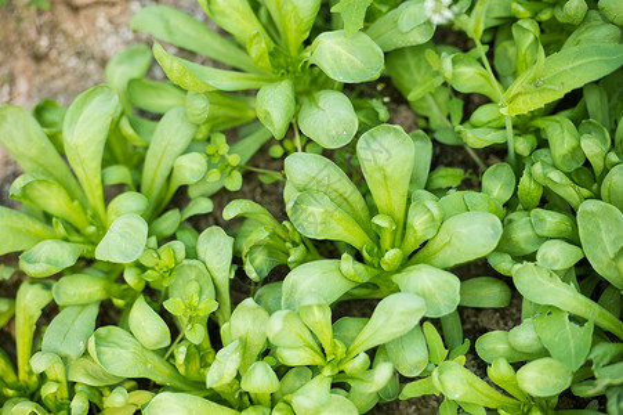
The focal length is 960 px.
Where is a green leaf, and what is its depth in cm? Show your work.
Position in the image: (90, 140)
Endpoints: (91, 89), (101, 222)
Apparent size = √((101 − 91)² + (222 − 89)²) = 133 px
True size ≈ 6.7 cm
Distance = focal length × true size ÷ apparent size = 960 × 6.7 ÷ 133 = 48.4 cm
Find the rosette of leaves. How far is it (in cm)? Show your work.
Position in the image: (386, 224)
Endpoints: (286, 194), (488, 252)
Apparent size = √((488 − 286)² + (252 − 194)²) = 210 px
True size ≈ 9.6 cm
Distance = focal length × true size ÷ apparent size = 960 × 9.6 ÷ 210 = 43.9 cm
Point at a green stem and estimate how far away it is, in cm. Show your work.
Position in the image: (500, 103)
Endpoints: (478, 39), (515, 170)
Apparent size = √((515 − 478)² + (170 − 39)²) = 136 px
True size ≈ 6.5 cm
Distance = focal length × true size ÷ apparent size = 960 × 6.5 ÷ 136 = 45.9 cm
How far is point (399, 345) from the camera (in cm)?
43.1
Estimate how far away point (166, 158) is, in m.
0.496
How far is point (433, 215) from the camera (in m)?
0.429
